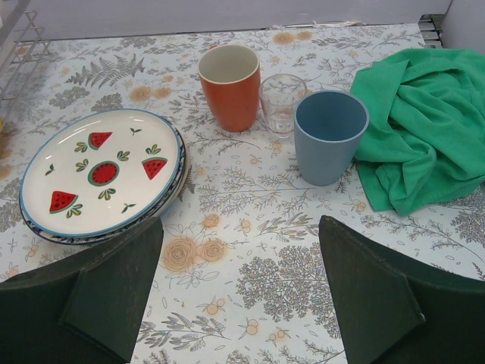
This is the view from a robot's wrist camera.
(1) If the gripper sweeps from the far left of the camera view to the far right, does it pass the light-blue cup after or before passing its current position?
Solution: after
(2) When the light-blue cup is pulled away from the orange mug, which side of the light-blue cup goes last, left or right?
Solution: left
